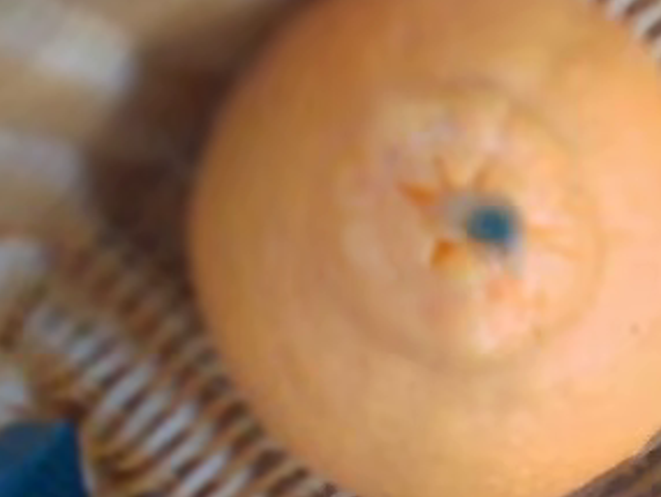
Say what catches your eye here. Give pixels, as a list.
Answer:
- orange (463, 234)

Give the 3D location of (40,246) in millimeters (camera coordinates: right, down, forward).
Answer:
(-50, -1, 250)

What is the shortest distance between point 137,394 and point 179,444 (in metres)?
0.012

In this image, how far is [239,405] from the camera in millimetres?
261

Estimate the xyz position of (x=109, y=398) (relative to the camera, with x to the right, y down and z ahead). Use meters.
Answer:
(-0.039, 0.027, 0.261)

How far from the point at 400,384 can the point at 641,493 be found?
0.085m

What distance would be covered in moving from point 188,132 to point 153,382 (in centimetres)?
4.8

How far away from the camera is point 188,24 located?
0.687ft

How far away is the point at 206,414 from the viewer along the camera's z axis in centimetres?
26.1

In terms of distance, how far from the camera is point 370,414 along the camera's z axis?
7.96 inches

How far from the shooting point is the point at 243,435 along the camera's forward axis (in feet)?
0.860

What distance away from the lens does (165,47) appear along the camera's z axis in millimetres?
212

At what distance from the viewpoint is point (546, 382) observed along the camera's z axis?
196mm

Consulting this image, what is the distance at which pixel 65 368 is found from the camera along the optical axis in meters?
0.260
